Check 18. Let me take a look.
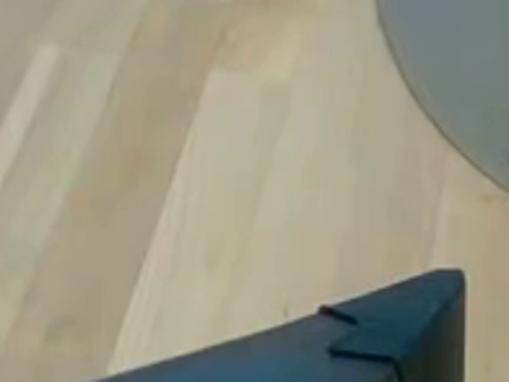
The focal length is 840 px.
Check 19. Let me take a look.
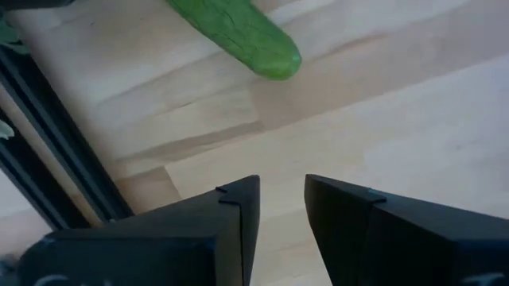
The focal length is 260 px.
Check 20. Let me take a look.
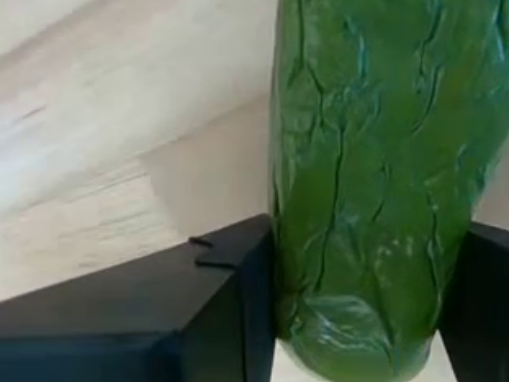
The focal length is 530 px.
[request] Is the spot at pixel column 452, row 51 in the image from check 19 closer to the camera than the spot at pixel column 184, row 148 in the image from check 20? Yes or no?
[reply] no
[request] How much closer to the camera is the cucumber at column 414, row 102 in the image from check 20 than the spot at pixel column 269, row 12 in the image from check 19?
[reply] 12.7 cm
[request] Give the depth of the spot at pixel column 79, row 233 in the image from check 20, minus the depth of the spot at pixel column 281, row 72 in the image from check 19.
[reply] -5.9 cm
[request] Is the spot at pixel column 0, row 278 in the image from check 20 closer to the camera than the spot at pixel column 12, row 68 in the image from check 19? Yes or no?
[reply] yes
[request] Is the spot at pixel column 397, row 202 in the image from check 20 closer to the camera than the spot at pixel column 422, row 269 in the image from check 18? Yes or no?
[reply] yes
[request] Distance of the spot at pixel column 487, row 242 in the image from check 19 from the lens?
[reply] ~3.9 cm
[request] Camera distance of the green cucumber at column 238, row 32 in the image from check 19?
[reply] ~17.3 cm
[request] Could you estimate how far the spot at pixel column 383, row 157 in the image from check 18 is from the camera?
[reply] ~47.2 cm
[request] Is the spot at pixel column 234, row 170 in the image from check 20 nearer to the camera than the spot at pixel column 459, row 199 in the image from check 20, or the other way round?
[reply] the spot at pixel column 459, row 199 in the image from check 20
